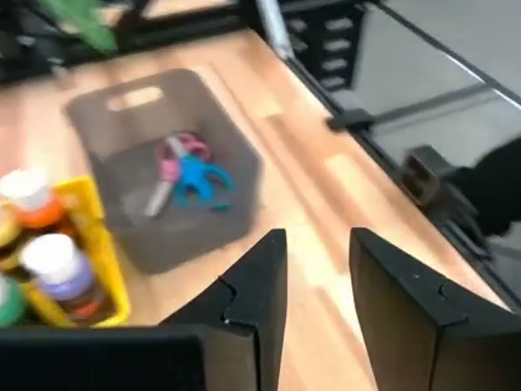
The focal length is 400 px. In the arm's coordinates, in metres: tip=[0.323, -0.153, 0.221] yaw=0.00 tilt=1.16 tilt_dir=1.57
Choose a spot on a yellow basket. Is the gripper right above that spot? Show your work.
Yellow basket: at (77, 191)
Where the gripper would land: below the image
Offset right in the image: about -0.202 m
Offset up in the image: about 0.183 m
Image right, in the arm's axes = (cos(yaw), sin(yaw)) = (cos(0.00), sin(0.00)) = (1.000, 0.000)
Image up, in the arm's axes = (-sin(yaw), cos(yaw)) = (0.000, 1.000)
Move = offset right * image right + offset up * image up = -0.202 * (1.000, 0.000) + 0.183 * (0.000, 1.000) = (-0.202, 0.183) m
Goal = tip + move = (0.323, -0.153) + (-0.202, 0.183) = (0.121, 0.030) m
Length of the move = sqrt((-0.202)^2 + 0.183^2) = 0.273 m
Lined up (within 0.02 m)? 0.273 >= 0.02, so no
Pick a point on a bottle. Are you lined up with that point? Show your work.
Bottle: at (53, 258)
Where the gripper would land: below the image
Offset right in the image: about -0.162 m
Offset up in the image: about 0.080 m
Image right, in the arm's axes = (cos(yaw), sin(yaw)) = (cos(0.00), sin(0.00)) = (1.000, 0.000)
Image up, in the arm's axes = (-sin(yaw), cos(yaw)) = (0.000, 1.000)
Move = offset right * image right + offset up * image up = -0.162 * (1.000, 0.000) + 0.080 * (0.000, 1.000) = (-0.162, 0.080) m
Goal = tip + move = (0.323, -0.153) + (-0.162, 0.080) = (0.161, -0.073) m
Length of the move = sqrt((-0.162)^2 + 0.080^2) = 0.181 m
Lined up (within 0.02 m)? 0.181 >= 0.02, so no
